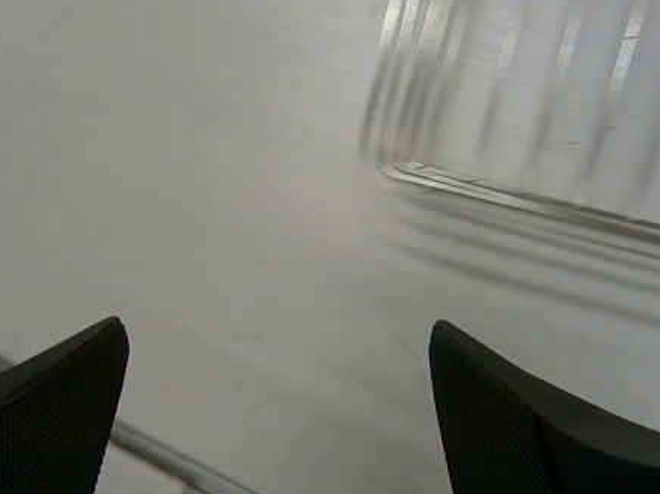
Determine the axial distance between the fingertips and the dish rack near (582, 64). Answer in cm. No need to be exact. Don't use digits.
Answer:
twenty-three centimetres
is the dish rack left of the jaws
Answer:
no
